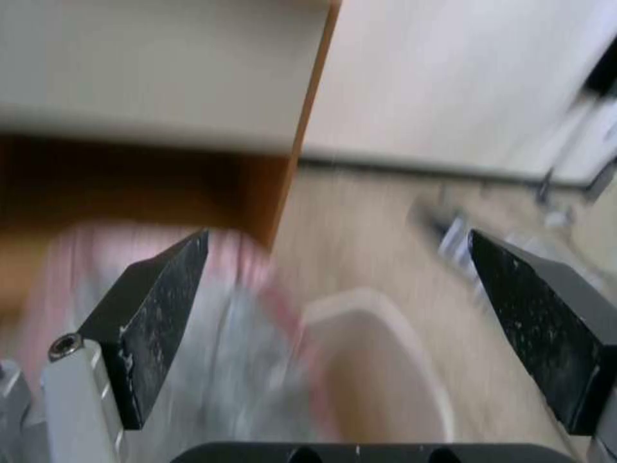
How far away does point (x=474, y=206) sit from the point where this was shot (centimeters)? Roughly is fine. 113 centimeters
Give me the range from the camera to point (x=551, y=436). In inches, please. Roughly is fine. 26 inches
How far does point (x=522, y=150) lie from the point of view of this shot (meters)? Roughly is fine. 1.39 meters
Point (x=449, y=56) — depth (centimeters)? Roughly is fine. 94 centimeters
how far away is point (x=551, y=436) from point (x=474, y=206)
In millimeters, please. 619 millimeters
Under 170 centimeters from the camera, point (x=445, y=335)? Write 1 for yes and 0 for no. 1
